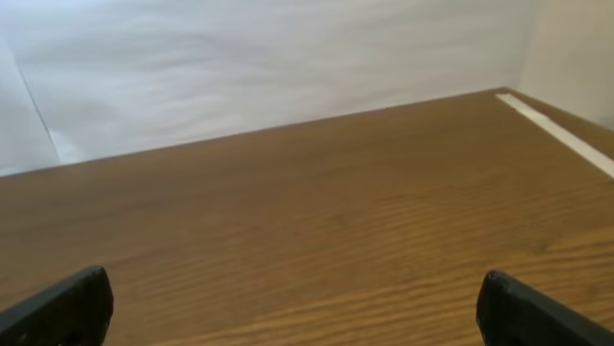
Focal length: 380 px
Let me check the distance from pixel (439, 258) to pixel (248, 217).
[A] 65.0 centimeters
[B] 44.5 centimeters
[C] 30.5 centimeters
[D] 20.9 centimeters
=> [D] 20.9 centimeters
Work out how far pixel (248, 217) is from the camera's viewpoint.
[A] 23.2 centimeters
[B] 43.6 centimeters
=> [B] 43.6 centimeters
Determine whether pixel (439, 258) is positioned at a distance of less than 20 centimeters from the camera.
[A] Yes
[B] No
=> [B] No
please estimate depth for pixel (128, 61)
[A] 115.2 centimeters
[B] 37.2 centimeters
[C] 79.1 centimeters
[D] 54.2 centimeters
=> [D] 54.2 centimeters
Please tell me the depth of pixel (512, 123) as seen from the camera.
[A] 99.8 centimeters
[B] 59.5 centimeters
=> [B] 59.5 centimeters
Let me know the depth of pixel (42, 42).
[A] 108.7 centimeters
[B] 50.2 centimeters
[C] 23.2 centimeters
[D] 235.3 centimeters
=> [B] 50.2 centimeters
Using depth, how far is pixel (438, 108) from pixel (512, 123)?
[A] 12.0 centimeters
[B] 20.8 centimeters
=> [A] 12.0 centimeters
